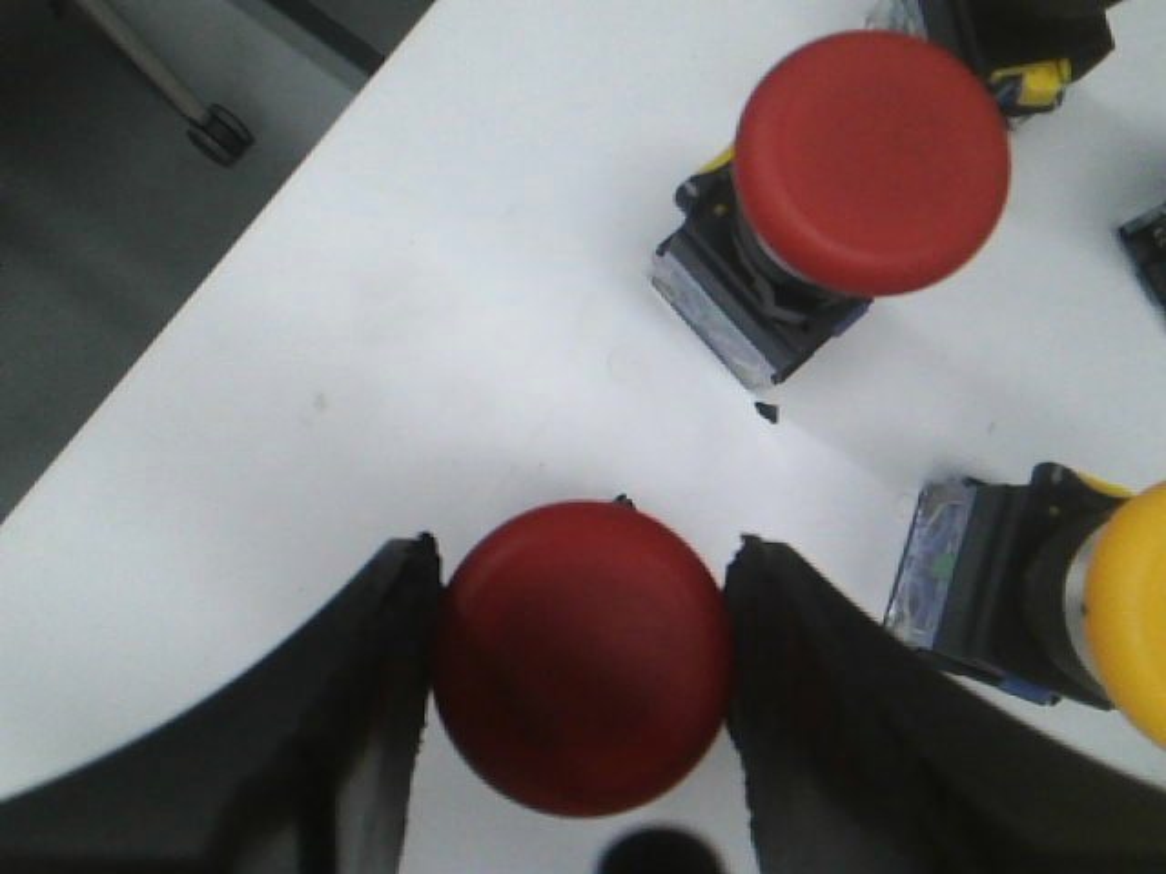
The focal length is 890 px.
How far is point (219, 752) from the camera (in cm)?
7.0
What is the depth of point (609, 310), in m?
0.195
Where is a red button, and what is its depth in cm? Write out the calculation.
Location: (871, 141)
Edge pixels: (735, 162), (1008, 162)
Size in the image = 1008 - 735 = 273 px
Real size ≈ 3.8 cm
Depth = focal length * real size / size in the image = 890 * 3.8 / 273 = 12.4 cm
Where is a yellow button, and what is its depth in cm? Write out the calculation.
Location: (1126, 569)
Edge pixels: (1125, 503), (1125, 714)
Size in the image = 714 - 503 = 211 px
Real size ≈ 2.7 cm
Depth = focal length * real size / size in the image = 890 * 2.7 / 211 = 11.4 cm
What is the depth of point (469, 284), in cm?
19.4
